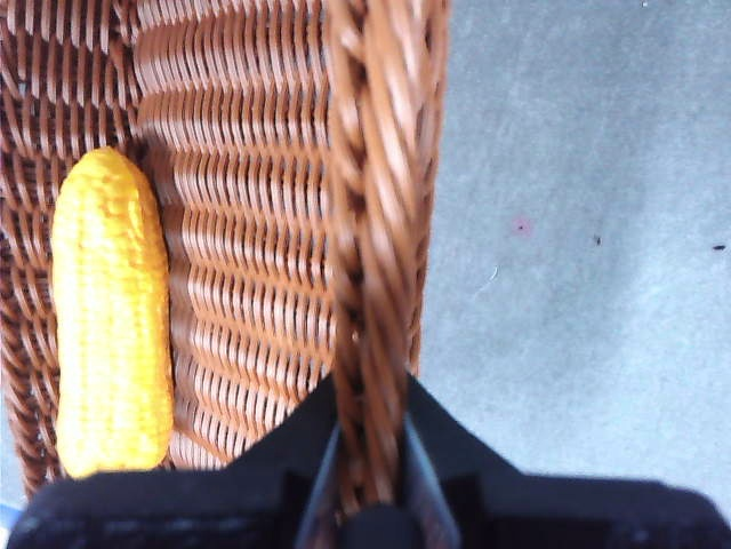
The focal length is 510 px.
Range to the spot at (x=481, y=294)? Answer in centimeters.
About 28.3 centimeters
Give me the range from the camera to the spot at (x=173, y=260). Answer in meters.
About 0.206 meters
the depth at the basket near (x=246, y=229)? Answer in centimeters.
About 18.0 centimeters
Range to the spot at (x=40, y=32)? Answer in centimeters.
About 20.5 centimeters
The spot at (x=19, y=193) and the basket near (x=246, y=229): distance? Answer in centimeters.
About 10.5 centimeters
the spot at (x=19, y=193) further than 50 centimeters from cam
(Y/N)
N
